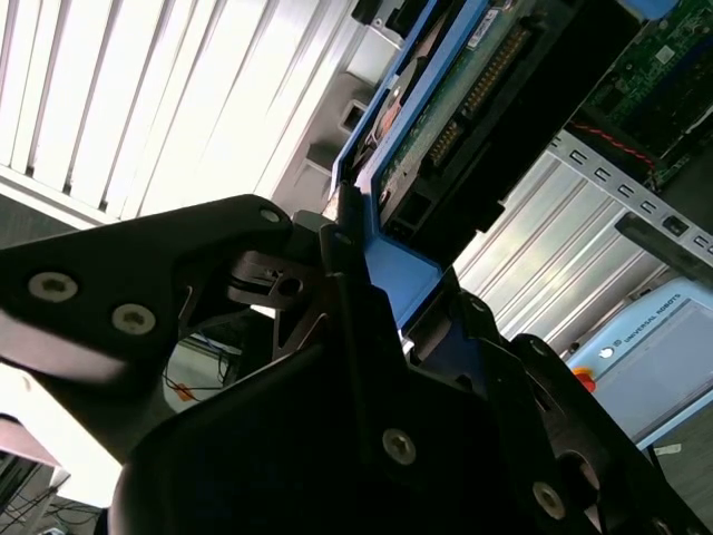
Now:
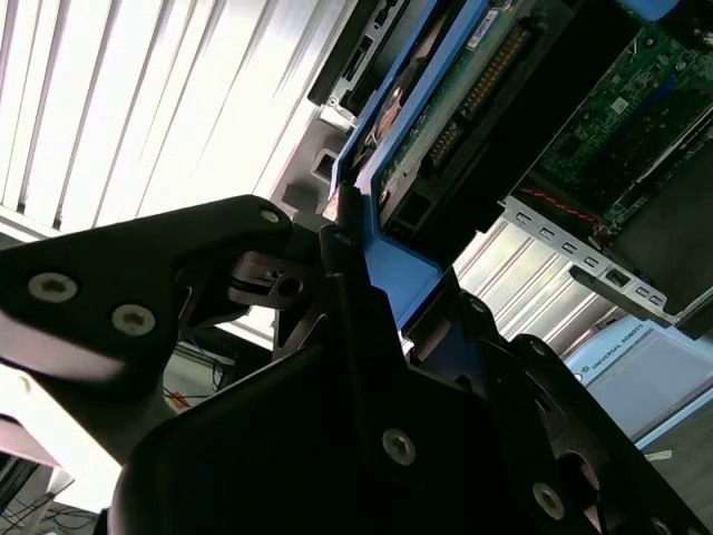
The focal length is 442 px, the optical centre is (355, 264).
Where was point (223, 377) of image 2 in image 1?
[229, 367]
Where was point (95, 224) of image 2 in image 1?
[105, 193]
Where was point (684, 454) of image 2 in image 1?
[694, 448]
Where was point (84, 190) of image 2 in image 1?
[96, 151]
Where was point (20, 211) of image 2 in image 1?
[29, 174]
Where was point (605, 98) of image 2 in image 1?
[649, 47]
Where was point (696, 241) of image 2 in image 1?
out of view
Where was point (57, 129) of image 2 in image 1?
[69, 85]
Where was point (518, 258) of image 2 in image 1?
[549, 224]
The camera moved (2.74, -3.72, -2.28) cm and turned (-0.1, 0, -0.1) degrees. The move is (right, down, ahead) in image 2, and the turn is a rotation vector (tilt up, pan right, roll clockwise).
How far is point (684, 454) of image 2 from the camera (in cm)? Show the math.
Same point in image 1: (694, 448)
Lens distortion: small
Without the rotation = (694, 448) rotated by (0.1, 0, 0.1) degrees = (693, 448)
Shift in x = 693 - 684 = 9 px, too small to triangulate
Estimated depth ≈ 201.7 cm
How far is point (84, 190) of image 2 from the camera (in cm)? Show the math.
Same point in image 1: (96, 151)
Lens distortion: small
Without the rotation = (96, 151) rotated by (0.1, 0, 0.1) degrees = (96, 150)
Shift in y = 150 - 190 = -40 px
Pixels from centre = 150 - 264 = -114 px
Depth = (focal length · move down - pixels from centre · move ahead) / shift = (442 · (-3.72) - (-114) · (-2.28)) / (-40) = (-1644.24 - 259.92) / (-40) = -1904.16 / (-40) = 47.6 cm
